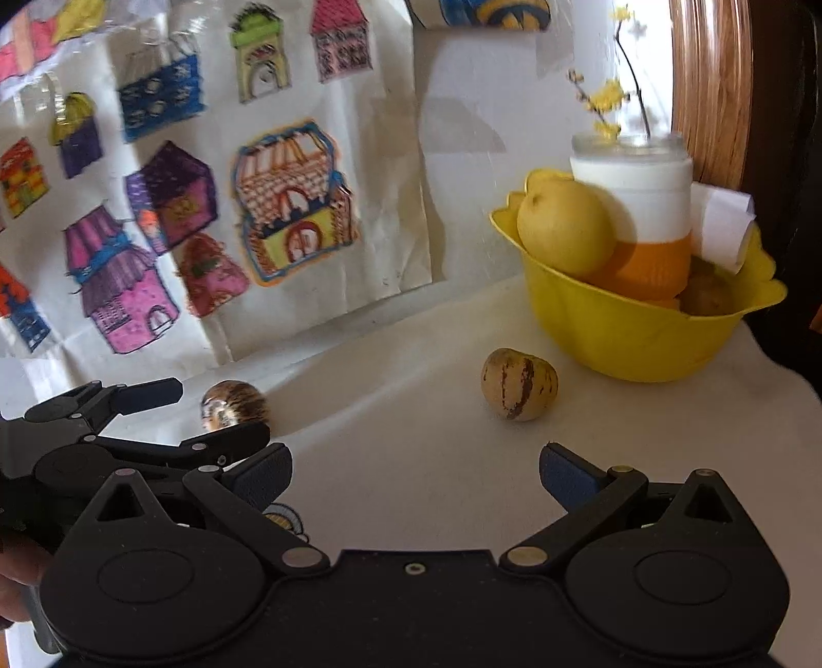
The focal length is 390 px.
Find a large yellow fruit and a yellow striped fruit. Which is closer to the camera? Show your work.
Large yellow fruit: at (563, 223), depth ≈ 17.4 cm
Yellow striped fruit: at (520, 384), depth ≈ 22.0 cm
Depths: 17.4 < 22.0
Answer: large yellow fruit
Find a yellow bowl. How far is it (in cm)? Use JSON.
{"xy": [626, 339], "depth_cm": 20.2}
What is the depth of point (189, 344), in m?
0.26
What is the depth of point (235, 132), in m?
0.19
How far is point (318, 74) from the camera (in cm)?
19.0
